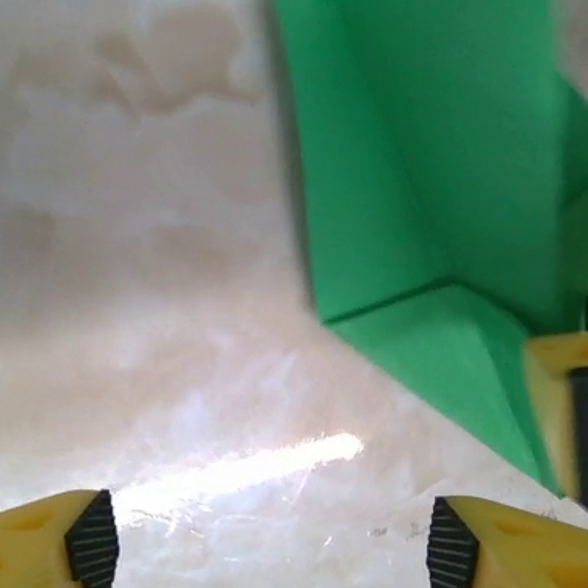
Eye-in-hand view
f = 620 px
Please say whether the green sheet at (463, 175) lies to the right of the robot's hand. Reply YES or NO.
YES
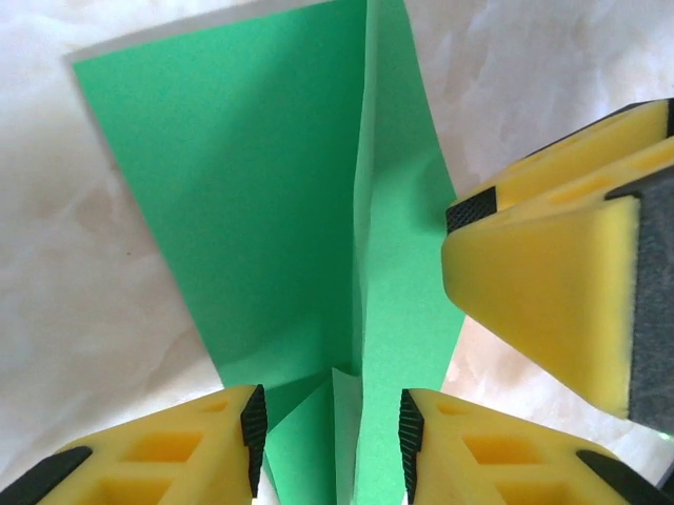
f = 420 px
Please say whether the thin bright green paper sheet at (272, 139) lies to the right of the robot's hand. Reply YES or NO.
NO
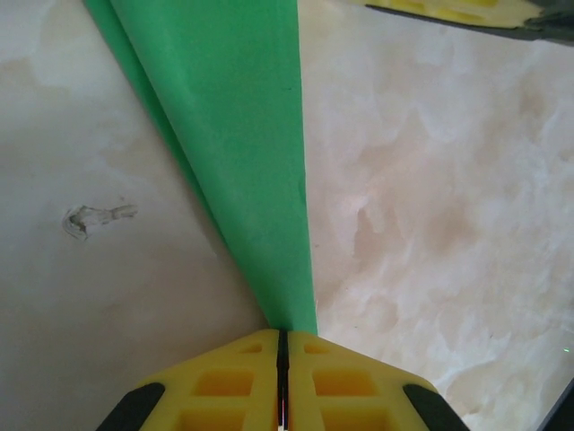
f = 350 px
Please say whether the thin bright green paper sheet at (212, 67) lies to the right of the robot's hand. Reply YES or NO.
NO
